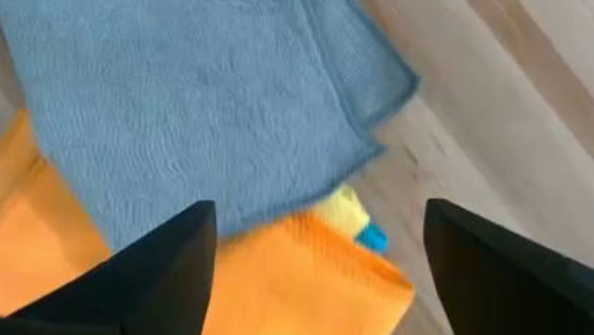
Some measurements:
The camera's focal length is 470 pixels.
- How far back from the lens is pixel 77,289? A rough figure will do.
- approximately 0.06 m
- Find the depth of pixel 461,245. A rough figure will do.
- approximately 0.09 m
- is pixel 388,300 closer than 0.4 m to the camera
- yep
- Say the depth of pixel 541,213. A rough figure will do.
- approximately 0.23 m
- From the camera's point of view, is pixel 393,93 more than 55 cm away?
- nope
